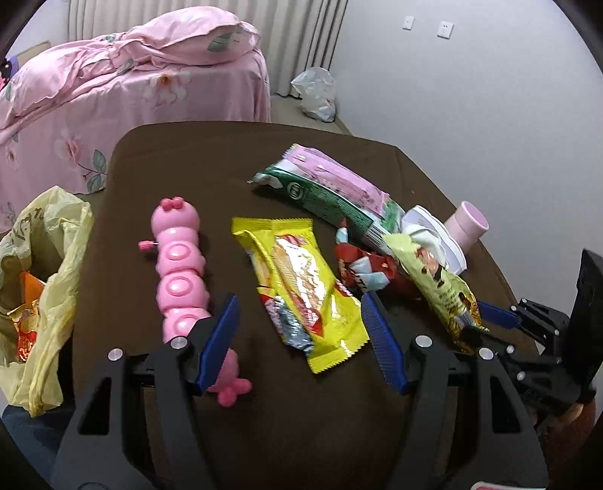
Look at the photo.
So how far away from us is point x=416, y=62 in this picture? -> Approx. 75.3 cm.
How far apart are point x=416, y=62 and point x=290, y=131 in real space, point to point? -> Approx. 97.4 cm.
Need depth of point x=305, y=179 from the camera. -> Approx. 21.1 cm.
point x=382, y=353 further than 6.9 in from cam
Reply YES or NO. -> NO.
